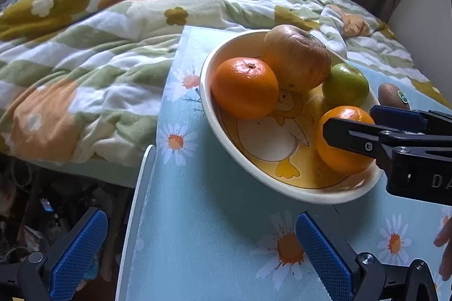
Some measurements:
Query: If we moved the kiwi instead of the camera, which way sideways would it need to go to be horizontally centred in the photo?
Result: left
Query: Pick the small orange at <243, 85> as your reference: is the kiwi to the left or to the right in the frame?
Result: right
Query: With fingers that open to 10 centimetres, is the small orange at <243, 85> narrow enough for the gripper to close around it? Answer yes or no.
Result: yes
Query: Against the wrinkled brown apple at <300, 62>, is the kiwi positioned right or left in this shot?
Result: right
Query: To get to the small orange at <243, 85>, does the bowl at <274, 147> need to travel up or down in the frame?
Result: up
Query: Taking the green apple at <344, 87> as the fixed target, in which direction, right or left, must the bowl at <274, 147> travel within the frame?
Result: right
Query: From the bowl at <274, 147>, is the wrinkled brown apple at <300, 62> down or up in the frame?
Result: up
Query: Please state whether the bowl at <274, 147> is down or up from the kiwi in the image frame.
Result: down
